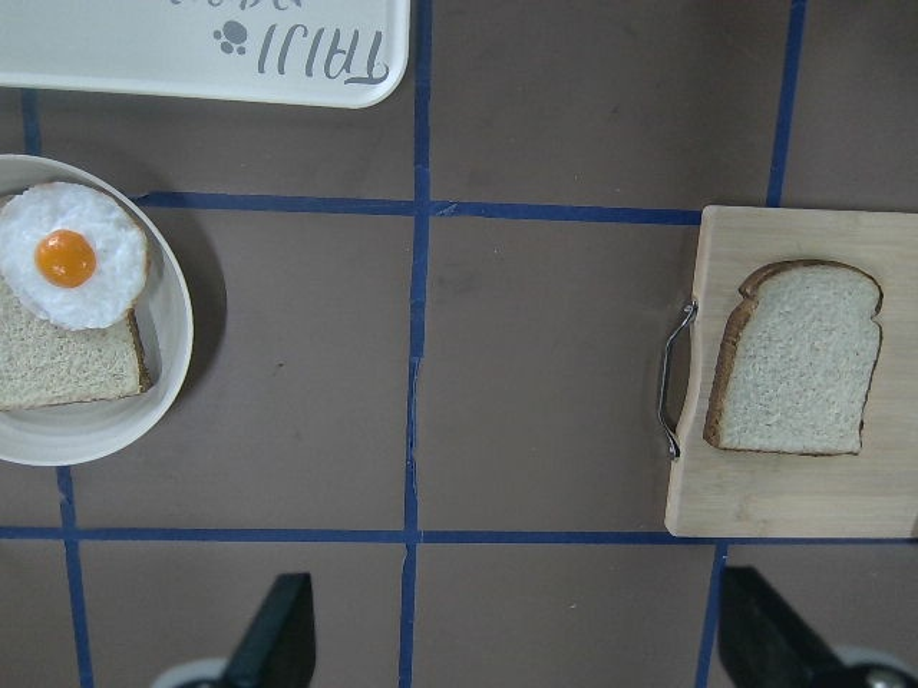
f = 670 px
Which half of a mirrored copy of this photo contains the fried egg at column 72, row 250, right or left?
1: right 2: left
1
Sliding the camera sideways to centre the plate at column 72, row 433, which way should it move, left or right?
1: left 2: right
1
